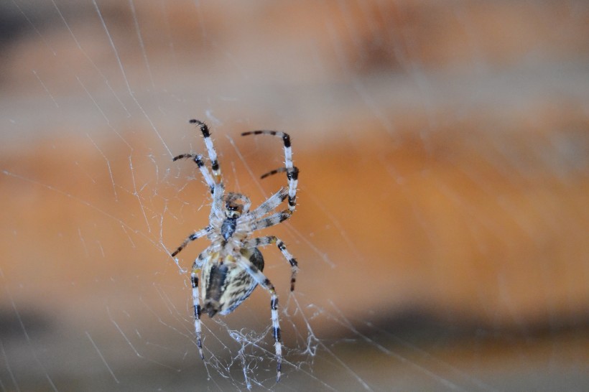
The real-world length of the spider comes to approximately 3.2 centimetres.
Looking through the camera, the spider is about 9.1 centimetres away.
